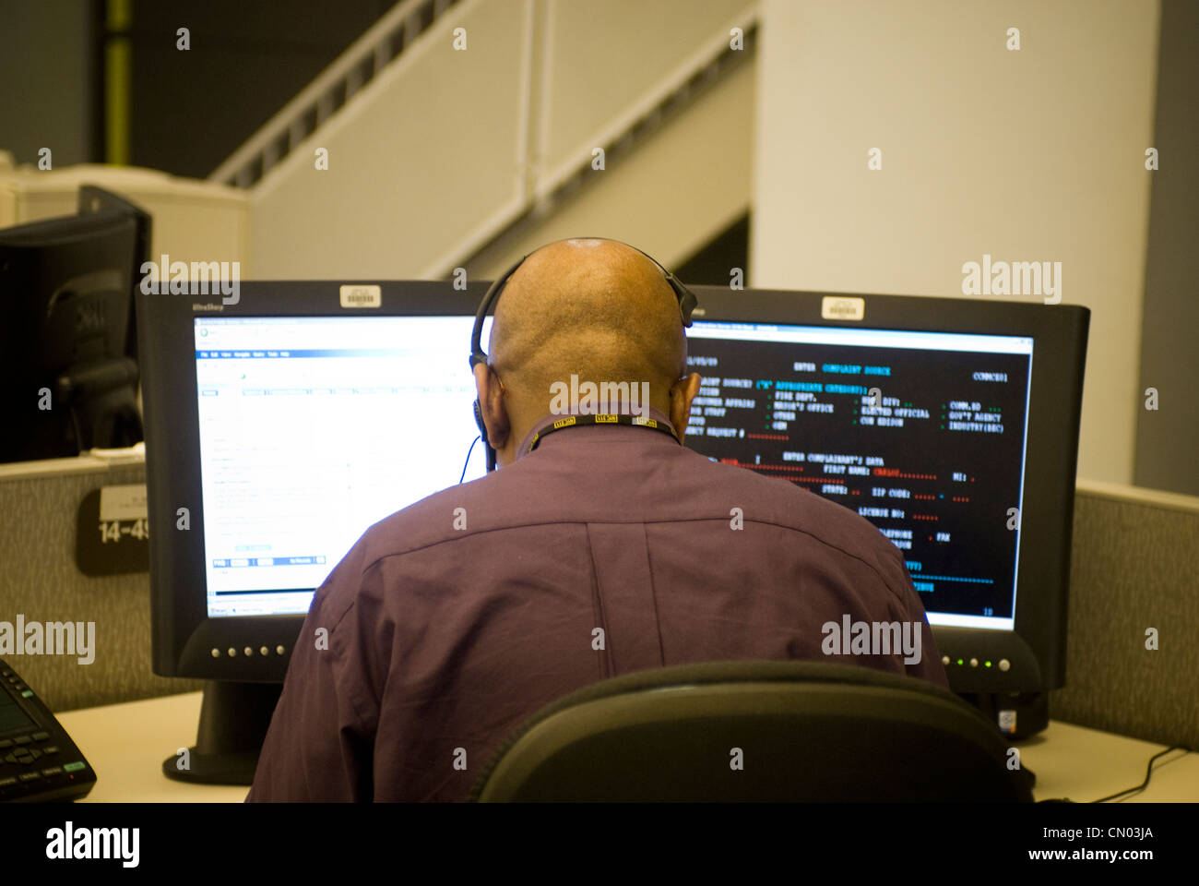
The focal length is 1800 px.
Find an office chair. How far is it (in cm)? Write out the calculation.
Location: (756, 738)
Opposite edges: (488, 762), (1002, 738)
Apparent size = √((1002 − 488)² + (762 − 738)²) = 515 px
Physical size ≈ 34.5 cm
Distance = focal length × physical size / apparent size = 1800 × 34.5 / 515 = 120.6 cm
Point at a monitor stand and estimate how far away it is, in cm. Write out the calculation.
Location: (227, 734)
Opposite edges: (192, 782), (264, 683)
Apparent size = √((264 − 192)² + (782 − 683)²) = 122 px
Physical size ≈ 12.7 cm
Distance = focal length × physical size / apparent size = 1800 × 12.7 / 122 = 187.4 cm
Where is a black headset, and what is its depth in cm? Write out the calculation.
Location: (495, 294)
Opposite edges: (471, 366), (666, 270)
Apparent size = √((666 − 471)² + (366 − 270)²) = 217 px
Physical size ≈ 20.3 cm
Distance = focal length × physical size / apparent size = 1800 × 20.3 / 217 = 168.4 cm
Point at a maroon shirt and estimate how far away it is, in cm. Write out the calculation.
Location: (550, 594)
Opposite edges: (286, 690), (861, 518)
Apparent size = √((861 − 286)² + (690 − 518)²) = 600 px
Physical size ≈ 48.2 cm
Distance = focal length × physical size / apparent size = 1800 × 48.2 / 600 = 144.6 cm
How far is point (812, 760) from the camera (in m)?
1.21
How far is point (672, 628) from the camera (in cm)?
142.0
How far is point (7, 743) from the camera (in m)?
1.72
